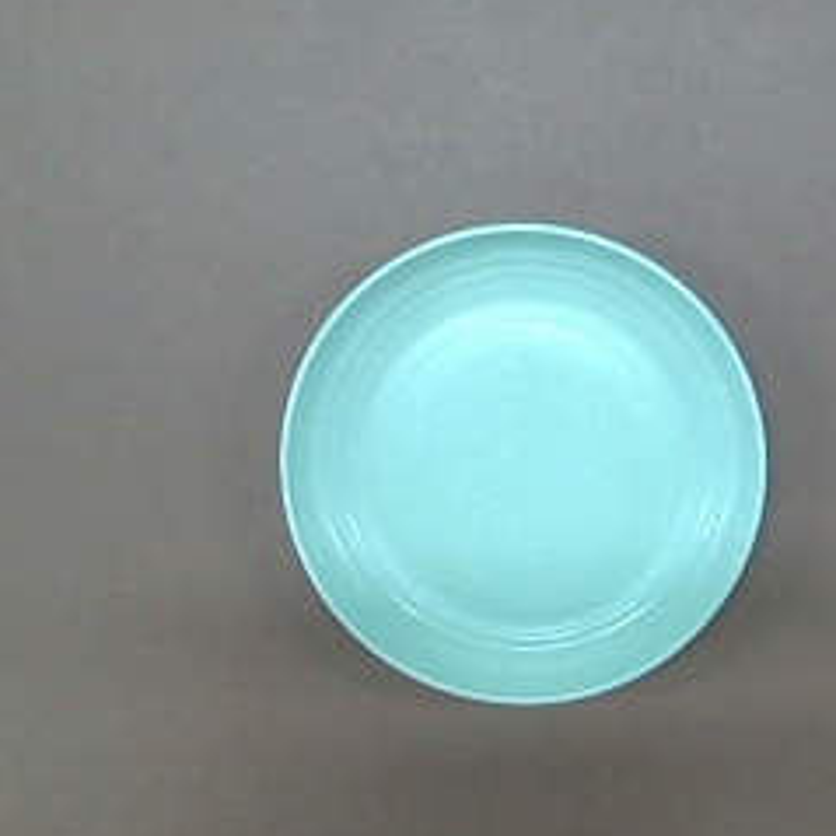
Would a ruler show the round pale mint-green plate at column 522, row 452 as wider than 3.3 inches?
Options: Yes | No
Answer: Yes
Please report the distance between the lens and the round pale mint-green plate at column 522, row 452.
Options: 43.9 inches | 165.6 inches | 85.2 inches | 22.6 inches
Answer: 22.6 inches
